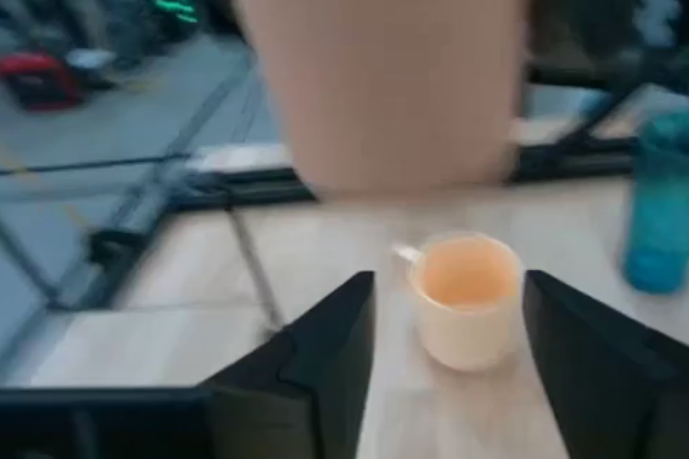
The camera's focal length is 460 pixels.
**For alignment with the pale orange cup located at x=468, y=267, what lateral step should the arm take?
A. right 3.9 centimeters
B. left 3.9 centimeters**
A. right 3.9 centimeters

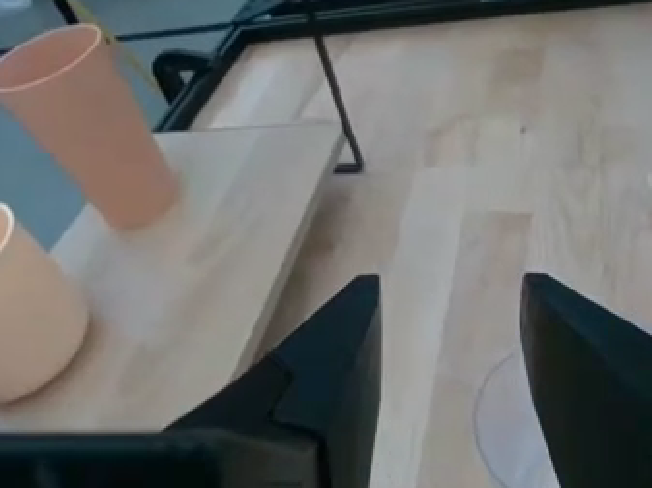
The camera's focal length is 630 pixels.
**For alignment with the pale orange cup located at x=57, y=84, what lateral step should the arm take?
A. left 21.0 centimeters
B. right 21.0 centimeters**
A. left 21.0 centimeters

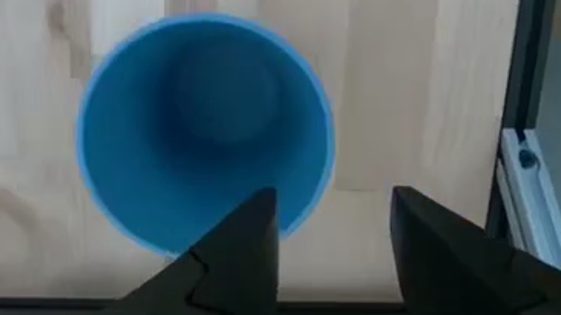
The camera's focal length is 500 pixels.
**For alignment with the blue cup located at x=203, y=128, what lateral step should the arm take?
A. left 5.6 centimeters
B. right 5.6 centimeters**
A. left 5.6 centimeters

